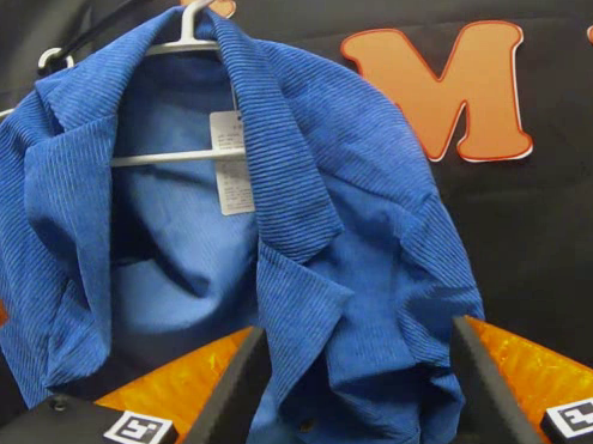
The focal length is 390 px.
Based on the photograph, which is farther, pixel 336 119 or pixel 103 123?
pixel 336 119

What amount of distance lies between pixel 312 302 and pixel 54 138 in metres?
0.248

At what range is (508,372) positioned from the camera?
9.8 centimetres

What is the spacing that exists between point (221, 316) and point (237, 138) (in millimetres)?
180

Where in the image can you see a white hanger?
[189, 11]

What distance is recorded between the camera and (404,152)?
296 mm

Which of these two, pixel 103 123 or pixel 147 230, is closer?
pixel 103 123

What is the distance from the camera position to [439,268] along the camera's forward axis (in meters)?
0.285

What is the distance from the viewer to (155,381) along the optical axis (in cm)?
11.2

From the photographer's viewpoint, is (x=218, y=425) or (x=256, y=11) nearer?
(x=218, y=425)

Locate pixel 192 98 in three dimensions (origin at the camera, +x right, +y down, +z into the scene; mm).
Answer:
(-97, -121, 318)

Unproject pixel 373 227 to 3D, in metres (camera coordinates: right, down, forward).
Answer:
(0.061, 0.006, 0.303)

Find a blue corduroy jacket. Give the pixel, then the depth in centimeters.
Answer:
(321, 239), 30.2 centimeters

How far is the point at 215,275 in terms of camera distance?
32.9 cm

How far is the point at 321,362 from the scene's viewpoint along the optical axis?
1.109 ft

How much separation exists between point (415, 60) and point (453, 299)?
616 millimetres

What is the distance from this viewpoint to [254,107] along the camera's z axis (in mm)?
270

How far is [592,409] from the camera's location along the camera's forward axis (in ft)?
0.200

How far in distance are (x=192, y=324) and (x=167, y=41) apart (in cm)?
28.0
